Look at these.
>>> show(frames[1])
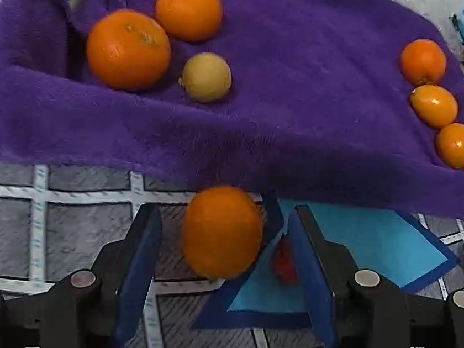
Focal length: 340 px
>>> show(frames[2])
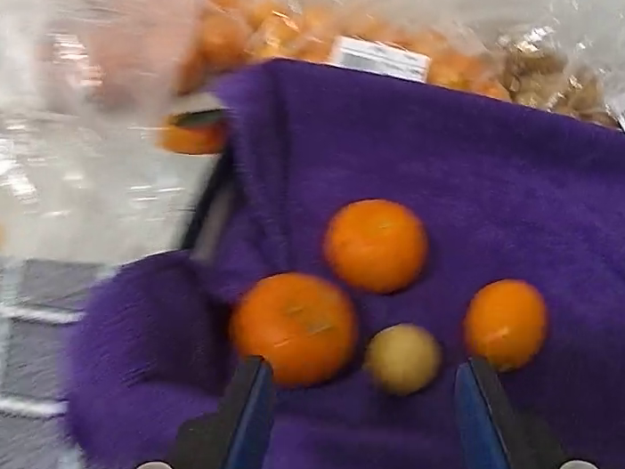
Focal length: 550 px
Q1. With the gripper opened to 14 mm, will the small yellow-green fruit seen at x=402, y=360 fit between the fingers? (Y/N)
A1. N.

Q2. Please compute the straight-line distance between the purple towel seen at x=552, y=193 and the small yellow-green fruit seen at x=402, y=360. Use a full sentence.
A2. The distance of the purple towel seen at x=552, y=193 from the small yellow-green fruit seen at x=402, y=360 is about 155 mm.

